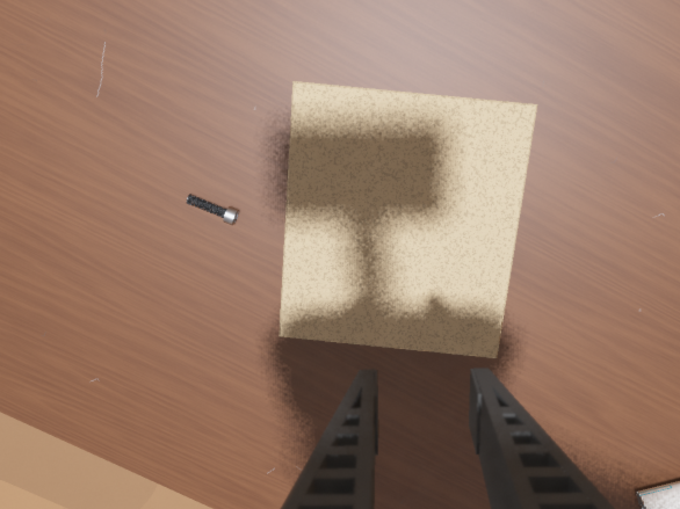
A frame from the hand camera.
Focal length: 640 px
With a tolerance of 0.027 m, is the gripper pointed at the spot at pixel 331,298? no
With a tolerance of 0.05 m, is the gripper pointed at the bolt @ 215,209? no
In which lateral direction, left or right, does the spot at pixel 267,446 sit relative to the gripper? left
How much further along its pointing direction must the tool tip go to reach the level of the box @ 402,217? about 6 in
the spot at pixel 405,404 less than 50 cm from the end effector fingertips yes
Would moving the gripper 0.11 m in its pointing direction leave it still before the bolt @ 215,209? yes
